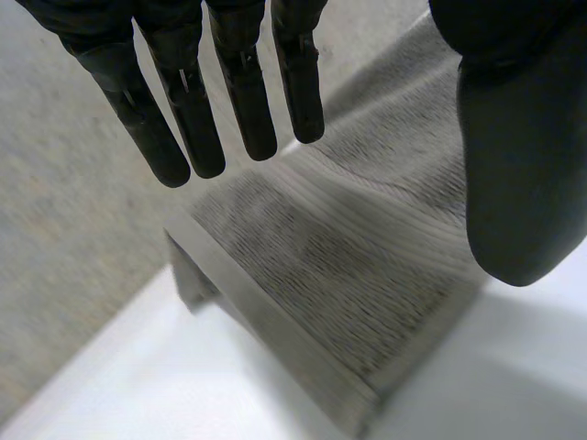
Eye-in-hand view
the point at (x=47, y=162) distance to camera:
18.4 in.
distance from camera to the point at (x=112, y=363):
17.3 in.
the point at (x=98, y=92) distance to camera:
19.2 in.
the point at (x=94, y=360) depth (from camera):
18.2 in.
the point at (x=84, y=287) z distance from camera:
19.4 in.
